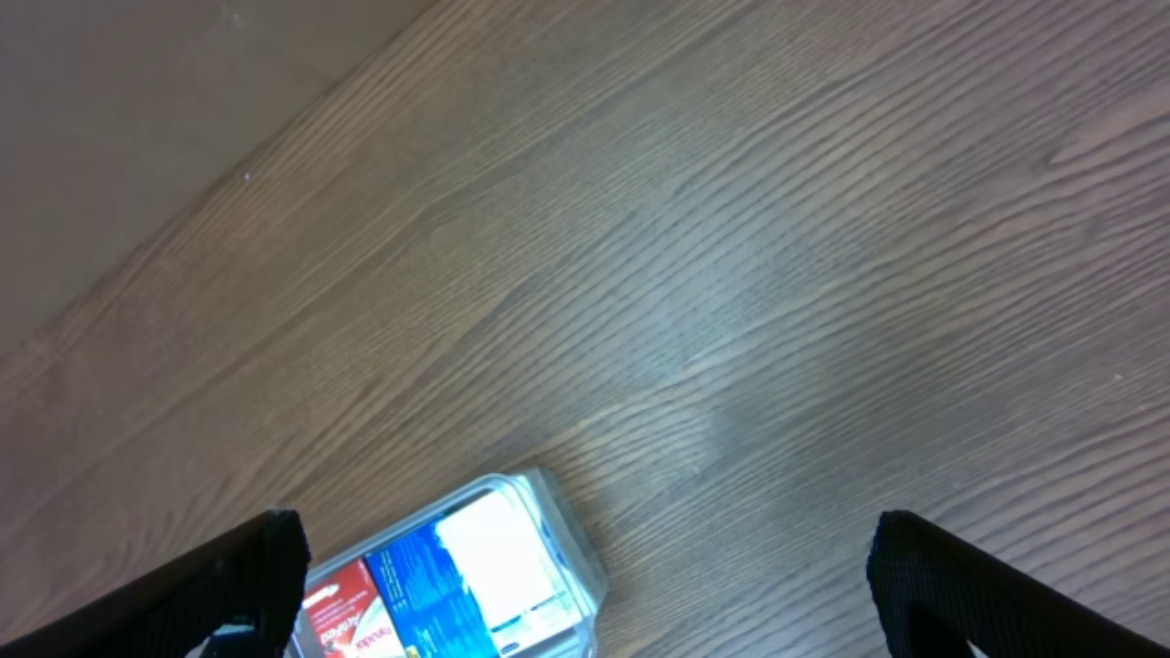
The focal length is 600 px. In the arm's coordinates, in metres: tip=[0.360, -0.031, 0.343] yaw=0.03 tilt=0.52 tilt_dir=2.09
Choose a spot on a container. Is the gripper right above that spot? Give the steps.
Container: at (472, 582)
Spot straight below the gripper: (705, 386)
Offset right in the image ≈ -0.164 m
Offset up in the image ≈ -0.145 m
Image right, in the arm's axes = (cos(yaw), sin(yaw)) = (cos(0.03), sin(0.03)) = (1.000, 0.030)
Image up, in the arm's axes = (-sin(yaw), cos(yaw)) = (-0.030, 1.000)
Move = offset right × image right + offset up × image up = -0.164 × (1.000, 0.030) + (-0.145) × (-0.030, 1.000) = (-0.160, -0.150) m
New position = tip + move = (0.360, -0.031) + (-0.160, -0.150) = (0.200, -0.181) m
Length of the move = √((-0.160)² + (-0.150)²) = 0.219 m
Lined up (within 0.02 m)? 0.219 ≥ 0.02, so no
